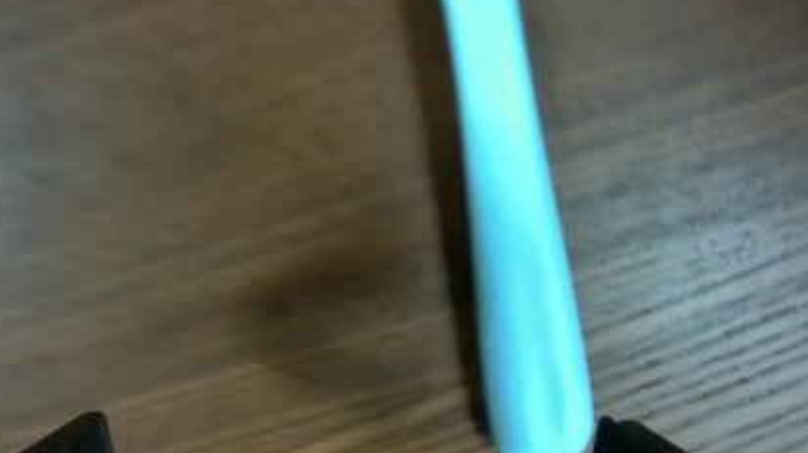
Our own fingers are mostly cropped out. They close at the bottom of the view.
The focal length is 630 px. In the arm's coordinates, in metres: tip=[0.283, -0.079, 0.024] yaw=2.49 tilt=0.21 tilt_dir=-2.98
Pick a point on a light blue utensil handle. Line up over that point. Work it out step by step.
Light blue utensil handle: at (538, 383)
Going straight down, the gripper lands at: (343, 332)
Gap right in the picture ~ 0.039 m
Gap up in the picture ~ -0.010 m
Picture right, in the arm's axes = (cos(yaw), sin(yaw)) = (cos(2.49), sin(2.49)) = (-0.795, 0.606)
Picture up, in the arm's axes = (-sin(yaw), cos(yaw)) = (-0.606, -0.795)
Move = gap right * picture right + gap up * picture up = 0.039 * (-0.795, 0.606) + (-0.010) * (-0.606, -0.795) = (-0.025, 0.032) m
Target = tip + move = (0.283, -0.079) + (-0.025, 0.032) = (0.258, -0.047) m
Length of the move = sqrt((-0.025)**2 + 0.032**2) = 0.041 m
Lined up before the move (within 0.02 m)? 0.041 >= 0.02, so no
